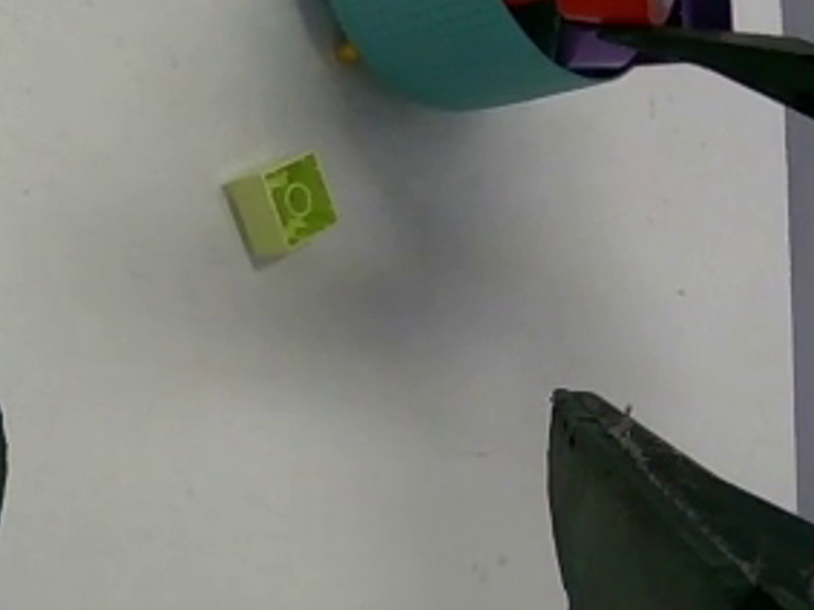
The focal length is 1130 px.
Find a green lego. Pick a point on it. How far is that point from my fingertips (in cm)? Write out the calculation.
Where the fingertips would meet: at (271, 414), depth ~ 14.9 cm
Green lego: at (280, 202), depth ~ 43.1 cm
Forward = object depth - fingertip depth = 43.1 - 14.9 = 28.2 cm
Right of the fingertips ~ -0.7 cm
Down from the fingertips ~ -4.9 cm
Distance = sqrt(forward**2 + right**2 + down**2) = sqrt(28.2**2 + (-0.7)**2 + (-4.9)**2) = 28.6 cm
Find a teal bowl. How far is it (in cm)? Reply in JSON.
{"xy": [427, 18], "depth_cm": 43.4}
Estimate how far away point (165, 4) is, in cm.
42.4
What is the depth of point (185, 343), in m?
0.418
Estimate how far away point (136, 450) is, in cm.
39.9
